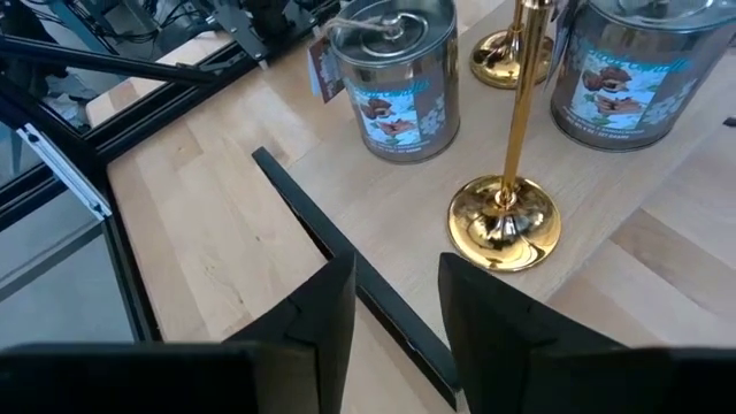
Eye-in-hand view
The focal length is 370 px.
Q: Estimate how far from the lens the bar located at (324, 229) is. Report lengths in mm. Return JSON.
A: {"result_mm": 215}
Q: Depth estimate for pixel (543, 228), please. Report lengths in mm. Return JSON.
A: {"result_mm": 207}
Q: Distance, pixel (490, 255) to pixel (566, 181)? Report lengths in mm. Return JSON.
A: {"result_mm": 71}
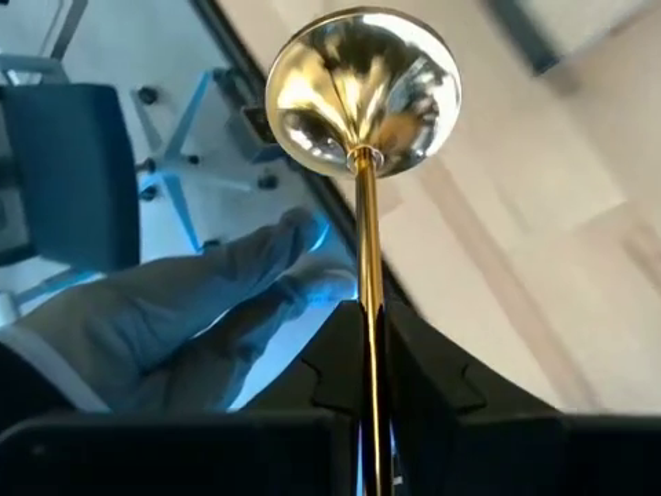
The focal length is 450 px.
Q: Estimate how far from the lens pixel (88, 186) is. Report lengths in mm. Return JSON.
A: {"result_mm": 1141}
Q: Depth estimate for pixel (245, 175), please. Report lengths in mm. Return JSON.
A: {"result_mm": 1516}
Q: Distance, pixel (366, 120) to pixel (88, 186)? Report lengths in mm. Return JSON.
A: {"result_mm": 1198}
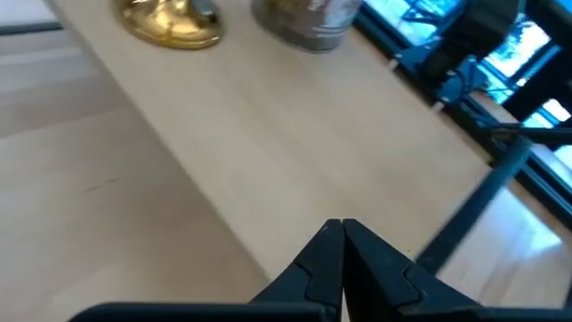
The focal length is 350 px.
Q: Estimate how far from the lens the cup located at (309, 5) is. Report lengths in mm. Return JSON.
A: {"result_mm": 231}
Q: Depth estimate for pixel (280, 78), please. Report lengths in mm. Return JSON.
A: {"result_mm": 235}
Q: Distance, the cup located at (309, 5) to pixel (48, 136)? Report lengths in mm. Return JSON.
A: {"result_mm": 249}
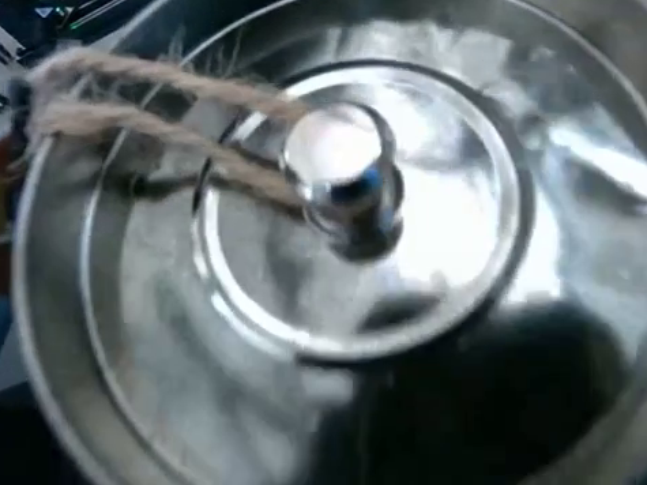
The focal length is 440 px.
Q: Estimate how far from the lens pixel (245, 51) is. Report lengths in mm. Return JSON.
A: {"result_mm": 111}
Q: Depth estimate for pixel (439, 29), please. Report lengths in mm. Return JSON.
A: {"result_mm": 100}
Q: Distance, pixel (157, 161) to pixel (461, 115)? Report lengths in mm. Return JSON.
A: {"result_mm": 71}
